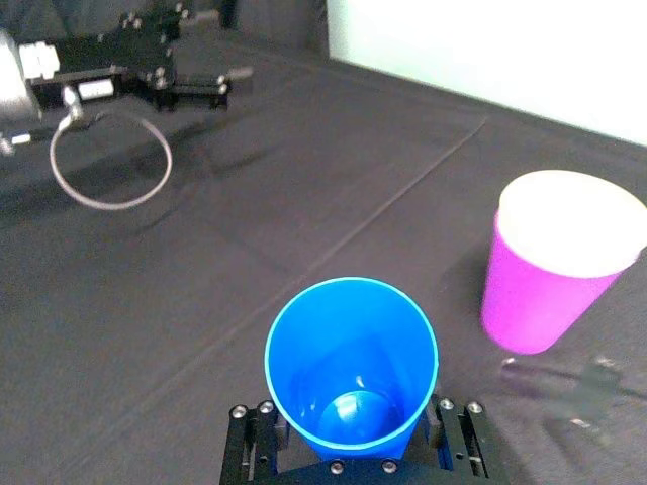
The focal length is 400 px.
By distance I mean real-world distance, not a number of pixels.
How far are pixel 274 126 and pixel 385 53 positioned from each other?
527 mm

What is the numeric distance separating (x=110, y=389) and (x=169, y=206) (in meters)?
0.18

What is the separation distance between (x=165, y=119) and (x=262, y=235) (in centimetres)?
26.3

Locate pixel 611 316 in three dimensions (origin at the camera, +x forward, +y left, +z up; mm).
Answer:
(253, -182, -44)

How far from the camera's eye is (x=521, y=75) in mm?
689

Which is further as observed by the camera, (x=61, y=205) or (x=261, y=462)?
(x=61, y=205)

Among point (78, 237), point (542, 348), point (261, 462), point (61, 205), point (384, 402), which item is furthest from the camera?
point (61, 205)

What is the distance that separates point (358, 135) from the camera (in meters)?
0.44

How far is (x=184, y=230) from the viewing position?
33.6cm

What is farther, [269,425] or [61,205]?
[61,205]

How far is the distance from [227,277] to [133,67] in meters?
0.16

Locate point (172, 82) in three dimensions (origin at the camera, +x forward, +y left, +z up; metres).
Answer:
(0.282, 0.111, 0.119)

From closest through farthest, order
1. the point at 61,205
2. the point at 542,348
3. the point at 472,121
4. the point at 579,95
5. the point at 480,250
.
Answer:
the point at 542,348
the point at 480,250
the point at 61,205
the point at 472,121
the point at 579,95

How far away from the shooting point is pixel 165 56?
29.1cm

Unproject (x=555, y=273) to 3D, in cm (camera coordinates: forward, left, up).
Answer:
(17.5, -10.1, -1.1)

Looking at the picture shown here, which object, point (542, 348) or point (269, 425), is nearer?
point (269, 425)

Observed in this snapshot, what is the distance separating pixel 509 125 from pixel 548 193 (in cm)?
27.3

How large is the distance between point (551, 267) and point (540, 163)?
0.814 ft

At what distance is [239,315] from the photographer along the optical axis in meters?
0.27

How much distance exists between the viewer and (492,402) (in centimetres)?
21.8

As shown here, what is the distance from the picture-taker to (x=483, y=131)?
0.43 m

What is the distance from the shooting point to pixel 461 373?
0.23 metres

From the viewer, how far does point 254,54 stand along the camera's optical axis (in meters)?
0.64
